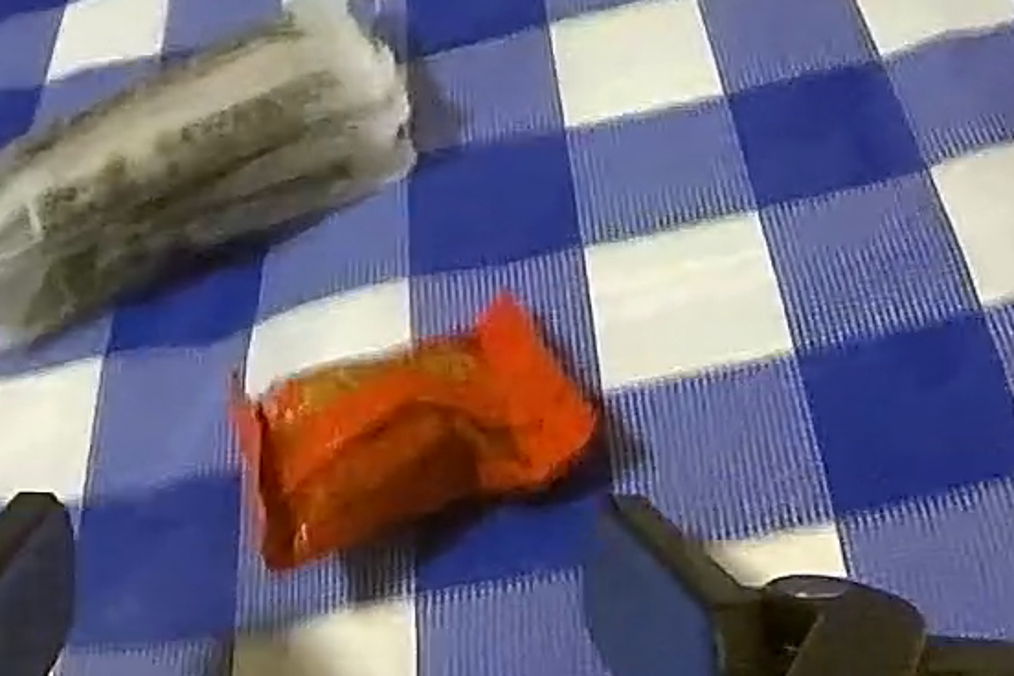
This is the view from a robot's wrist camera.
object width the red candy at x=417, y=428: 2.3 centimeters
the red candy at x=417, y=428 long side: 4.6 centimeters
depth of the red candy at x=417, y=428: 17.6 centimeters
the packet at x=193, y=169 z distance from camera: 23.2 centimeters
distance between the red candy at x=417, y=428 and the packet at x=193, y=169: 7.4 centimeters
